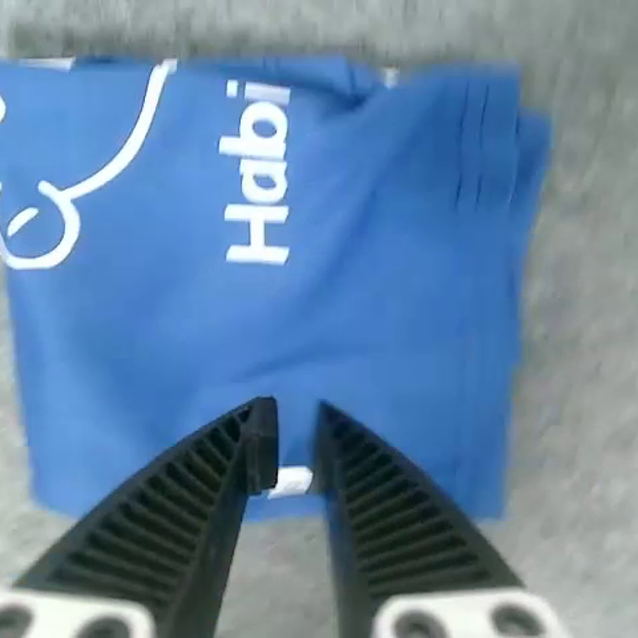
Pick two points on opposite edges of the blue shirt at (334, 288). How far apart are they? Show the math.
Real span ≈ 17.1 cm
Opposite edges: (7, 283), (518, 292)
Span in pixels = √((518 - 7)² + (292 - 283)²) = 511 px
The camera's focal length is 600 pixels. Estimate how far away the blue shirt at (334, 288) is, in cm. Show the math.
Distance from the camera = focal length × real span / span in pixels = 600 × 17.1 / 511 = 20.1 cm
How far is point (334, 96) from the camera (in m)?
0.182
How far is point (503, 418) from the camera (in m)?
0.221
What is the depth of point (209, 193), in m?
0.187
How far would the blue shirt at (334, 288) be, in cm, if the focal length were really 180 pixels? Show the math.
Distance from the camera = focal length × real span / span in pixels = 180 × 17.1 / 511 = 6.0 cm
